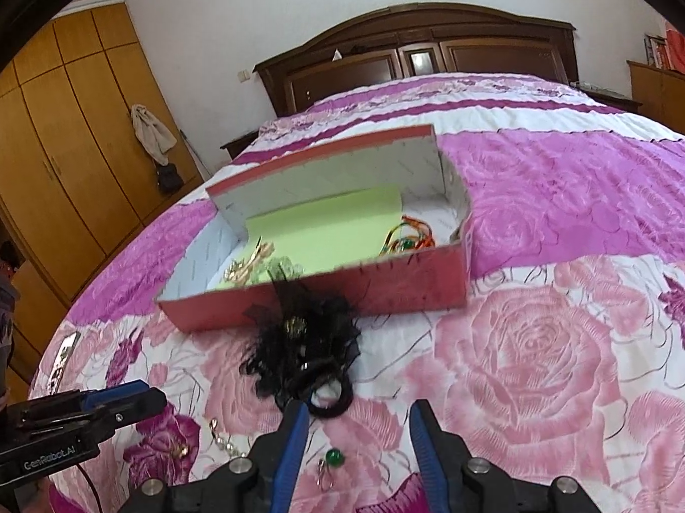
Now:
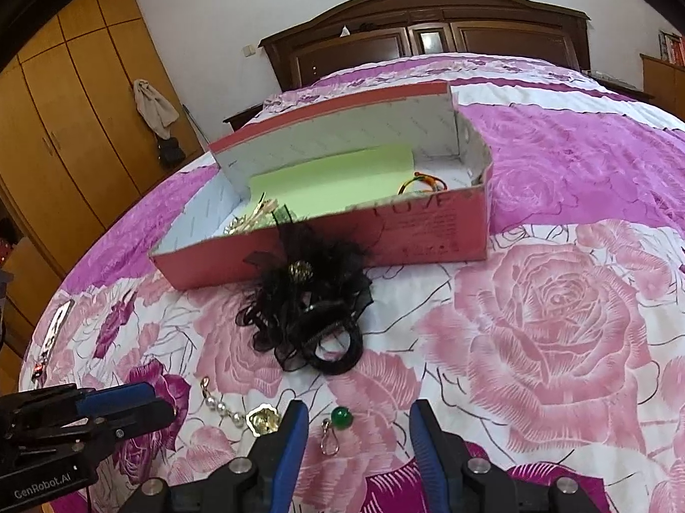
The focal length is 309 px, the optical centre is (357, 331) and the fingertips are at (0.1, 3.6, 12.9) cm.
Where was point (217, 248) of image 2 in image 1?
[218, 299]
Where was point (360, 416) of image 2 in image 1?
[351, 456]
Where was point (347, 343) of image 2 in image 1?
[339, 390]
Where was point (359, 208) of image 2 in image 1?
[346, 268]
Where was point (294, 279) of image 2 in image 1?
[290, 335]
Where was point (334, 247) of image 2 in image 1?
[325, 304]
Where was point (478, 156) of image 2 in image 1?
[461, 200]
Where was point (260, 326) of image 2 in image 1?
[261, 373]
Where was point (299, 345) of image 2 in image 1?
[296, 395]
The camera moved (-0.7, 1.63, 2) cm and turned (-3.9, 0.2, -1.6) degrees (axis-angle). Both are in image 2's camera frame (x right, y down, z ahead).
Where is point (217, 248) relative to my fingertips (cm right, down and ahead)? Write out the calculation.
Same point in image 1: (218, 299)
Lens distortion: too large to triangulate
Estimated depth ≈ 19.4 cm
Right of the camera ≈ -9.7 cm
Down from the camera ≈ -5.8 cm
Offset = (right, down, depth) - fingertips = (-9.7, -5.8, 19.4) - (0.1, 3.6, 12.9) = (-9.8, -9.4, 6.5) cm
Between the fingers? no
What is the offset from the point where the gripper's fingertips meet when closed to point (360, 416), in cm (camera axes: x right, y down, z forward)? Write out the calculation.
Same point in image 1: (351, 456)
Lens distortion: too large to triangulate
Estimated depth ≈ 13.6 cm
Right of the camera ≈ 0.2 cm
Down from the camera ≈ 3.9 cm
Offset = (right, down, depth) - fingertips = (0.2, 3.9, 13.6) - (0.1, 3.6, 12.9) = (0.1, 0.3, 0.7) cm
Between the fingers? maybe
